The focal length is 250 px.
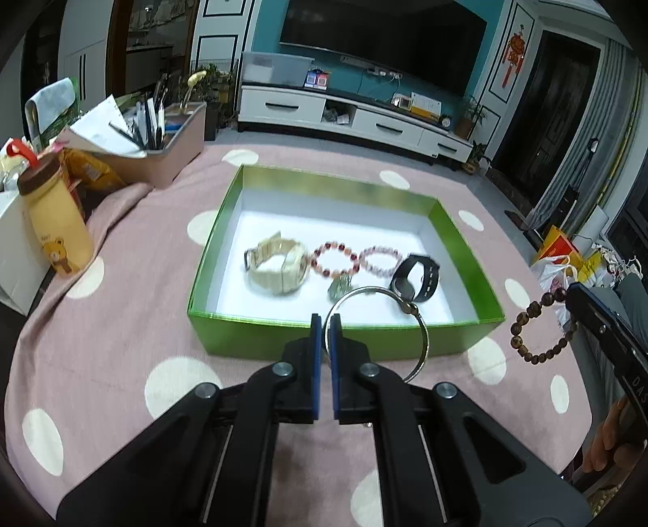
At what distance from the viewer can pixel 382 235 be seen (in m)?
0.353

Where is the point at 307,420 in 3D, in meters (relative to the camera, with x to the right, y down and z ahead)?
(-0.005, 0.051, 0.066)

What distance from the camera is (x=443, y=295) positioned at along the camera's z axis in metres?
0.296

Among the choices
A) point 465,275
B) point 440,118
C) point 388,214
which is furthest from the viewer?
point 440,118

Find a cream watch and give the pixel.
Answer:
[280,264]

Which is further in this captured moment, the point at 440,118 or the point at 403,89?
the point at 440,118

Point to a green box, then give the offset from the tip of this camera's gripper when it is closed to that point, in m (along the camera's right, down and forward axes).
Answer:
(227, 324), offset (-0.062, 0.009, 0.017)

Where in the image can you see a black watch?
(417, 276)

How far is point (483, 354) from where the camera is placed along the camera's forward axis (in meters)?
0.246

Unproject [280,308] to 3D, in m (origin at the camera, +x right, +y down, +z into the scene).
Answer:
(-0.043, 0.050, 0.238)

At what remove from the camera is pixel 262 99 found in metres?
1.434

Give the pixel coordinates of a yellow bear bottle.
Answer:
(57, 227)

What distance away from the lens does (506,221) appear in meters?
1.660

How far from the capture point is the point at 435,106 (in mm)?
1807

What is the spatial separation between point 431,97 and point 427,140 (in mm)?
480

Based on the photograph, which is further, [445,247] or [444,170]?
[444,170]

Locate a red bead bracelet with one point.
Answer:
(336,260)

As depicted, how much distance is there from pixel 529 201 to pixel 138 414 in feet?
9.760

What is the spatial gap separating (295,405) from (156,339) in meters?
0.188

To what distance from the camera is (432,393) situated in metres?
0.065

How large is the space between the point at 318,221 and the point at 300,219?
0.025 m

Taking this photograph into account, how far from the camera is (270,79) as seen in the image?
1.370 meters

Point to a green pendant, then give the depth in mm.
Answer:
(340, 286), 258 mm
